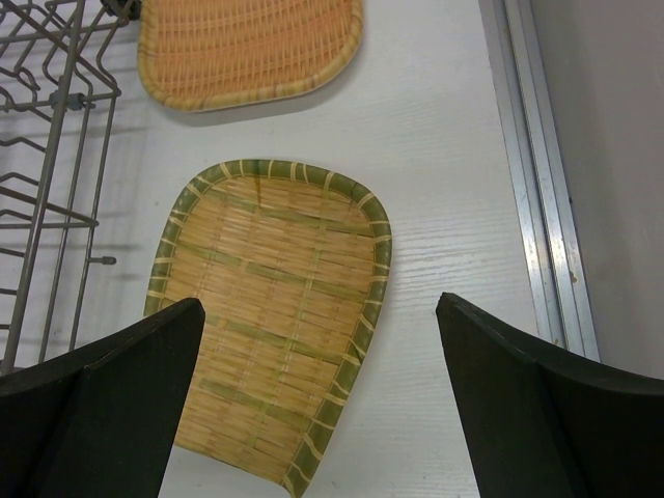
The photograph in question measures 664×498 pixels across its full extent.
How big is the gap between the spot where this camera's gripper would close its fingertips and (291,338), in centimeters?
14.5

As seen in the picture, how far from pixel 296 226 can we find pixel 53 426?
238 millimetres

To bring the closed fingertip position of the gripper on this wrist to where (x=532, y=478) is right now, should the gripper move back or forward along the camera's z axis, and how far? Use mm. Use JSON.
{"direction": "back", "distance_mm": 70}

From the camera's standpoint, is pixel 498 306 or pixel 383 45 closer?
pixel 498 306

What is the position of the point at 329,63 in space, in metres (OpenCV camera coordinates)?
(-0.004, -0.145, 0.315)

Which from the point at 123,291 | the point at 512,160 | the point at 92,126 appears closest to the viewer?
the point at 512,160

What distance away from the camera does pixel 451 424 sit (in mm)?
267

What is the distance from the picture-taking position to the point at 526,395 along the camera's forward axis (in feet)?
0.26

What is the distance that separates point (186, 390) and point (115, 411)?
43mm

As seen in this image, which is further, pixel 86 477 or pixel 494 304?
pixel 494 304

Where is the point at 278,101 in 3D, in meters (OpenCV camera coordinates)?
(-0.047, -0.127, 0.343)

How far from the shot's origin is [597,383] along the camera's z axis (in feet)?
0.22

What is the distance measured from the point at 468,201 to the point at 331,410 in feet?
0.56

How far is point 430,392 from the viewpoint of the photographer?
274mm

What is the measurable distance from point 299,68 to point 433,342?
235 mm

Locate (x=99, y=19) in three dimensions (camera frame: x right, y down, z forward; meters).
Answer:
(-0.211, -0.209, 0.364)

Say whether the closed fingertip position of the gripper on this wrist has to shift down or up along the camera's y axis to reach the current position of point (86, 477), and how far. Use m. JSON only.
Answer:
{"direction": "down", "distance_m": 0.026}

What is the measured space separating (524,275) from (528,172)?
80 mm

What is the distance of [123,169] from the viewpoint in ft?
1.18

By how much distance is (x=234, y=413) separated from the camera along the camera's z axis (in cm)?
27.4

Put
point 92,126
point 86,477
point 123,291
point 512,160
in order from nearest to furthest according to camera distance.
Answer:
point 86,477 → point 512,160 → point 123,291 → point 92,126

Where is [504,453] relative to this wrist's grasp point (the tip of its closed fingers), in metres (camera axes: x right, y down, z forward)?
(0.044, 0.026, -0.057)

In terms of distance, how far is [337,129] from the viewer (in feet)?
1.07

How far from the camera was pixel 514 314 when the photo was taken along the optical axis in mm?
274

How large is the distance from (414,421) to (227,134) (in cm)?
26.7

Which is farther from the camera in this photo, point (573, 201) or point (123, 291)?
point (123, 291)

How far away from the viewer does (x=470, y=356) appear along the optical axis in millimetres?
114
